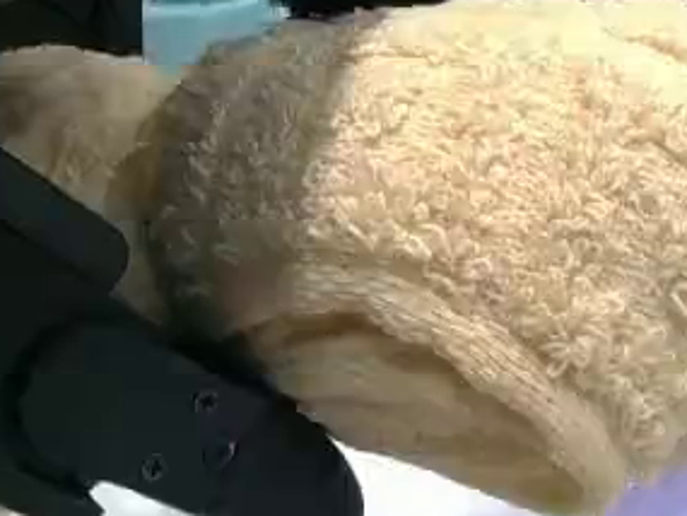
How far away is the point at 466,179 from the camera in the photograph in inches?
3.97

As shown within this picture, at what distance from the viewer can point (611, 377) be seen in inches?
4.00

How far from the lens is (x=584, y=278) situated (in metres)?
0.101

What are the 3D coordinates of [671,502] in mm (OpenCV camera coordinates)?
(78, 58, 234)

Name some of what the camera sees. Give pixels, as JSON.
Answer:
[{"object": "rolled towel", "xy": [509, 239]}]

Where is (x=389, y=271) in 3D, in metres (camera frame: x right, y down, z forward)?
(0.005, 0.001, 0.099)

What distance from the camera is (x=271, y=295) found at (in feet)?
0.334

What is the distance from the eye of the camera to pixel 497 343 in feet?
0.325

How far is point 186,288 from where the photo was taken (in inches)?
4.22

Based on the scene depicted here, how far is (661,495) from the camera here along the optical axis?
0.767ft

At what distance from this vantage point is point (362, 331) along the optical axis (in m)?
0.102
